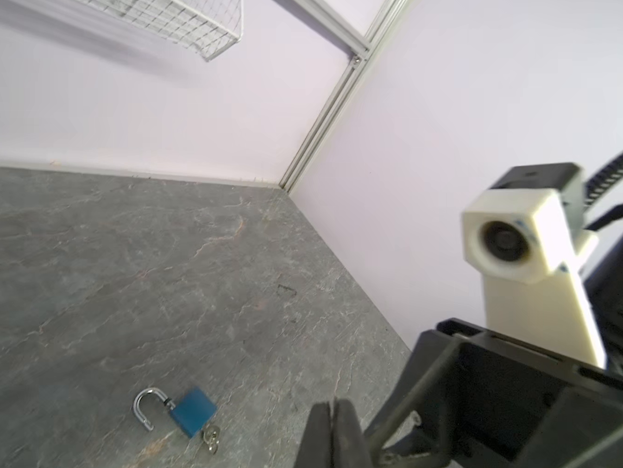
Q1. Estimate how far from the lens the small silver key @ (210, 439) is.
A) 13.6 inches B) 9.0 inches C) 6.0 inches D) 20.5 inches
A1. A) 13.6 inches

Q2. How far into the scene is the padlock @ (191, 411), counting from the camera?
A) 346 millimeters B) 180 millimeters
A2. A) 346 millimeters

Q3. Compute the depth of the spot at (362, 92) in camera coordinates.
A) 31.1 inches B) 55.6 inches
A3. A) 31.1 inches

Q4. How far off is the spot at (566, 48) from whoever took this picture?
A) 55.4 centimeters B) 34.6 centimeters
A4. A) 55.4 centimeters

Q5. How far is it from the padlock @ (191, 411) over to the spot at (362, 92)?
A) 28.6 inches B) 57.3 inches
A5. A) 28.6 inches

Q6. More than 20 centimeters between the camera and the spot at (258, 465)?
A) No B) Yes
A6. B) Yes

